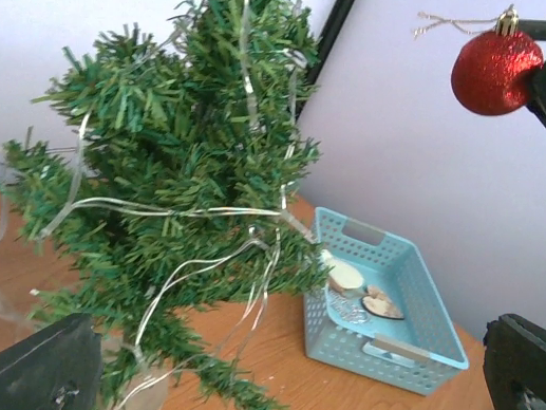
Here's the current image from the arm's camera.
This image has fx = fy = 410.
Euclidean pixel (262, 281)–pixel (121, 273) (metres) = 0.097
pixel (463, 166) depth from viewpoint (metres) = 0.798
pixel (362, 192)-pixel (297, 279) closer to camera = pixel (297, 279)
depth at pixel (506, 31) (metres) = 0.215
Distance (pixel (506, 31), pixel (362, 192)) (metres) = 0.734
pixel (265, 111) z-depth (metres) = 0.213
